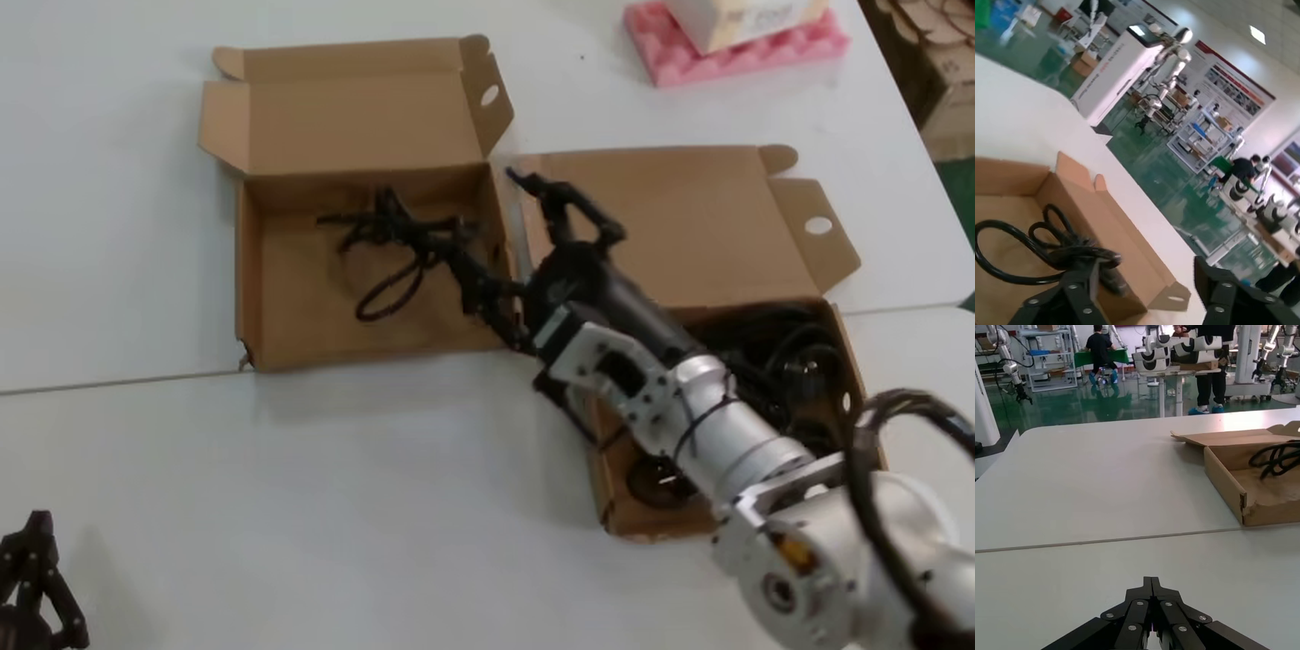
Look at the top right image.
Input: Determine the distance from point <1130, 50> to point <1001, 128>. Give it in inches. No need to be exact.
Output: 75 in
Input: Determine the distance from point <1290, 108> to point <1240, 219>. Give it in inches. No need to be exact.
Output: 198 in
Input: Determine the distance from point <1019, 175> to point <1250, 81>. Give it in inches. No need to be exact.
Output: 257 in
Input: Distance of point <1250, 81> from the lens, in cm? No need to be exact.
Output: 606 cm
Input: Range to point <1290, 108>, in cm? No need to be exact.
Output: 571 cm
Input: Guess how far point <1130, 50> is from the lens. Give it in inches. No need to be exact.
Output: 87 in
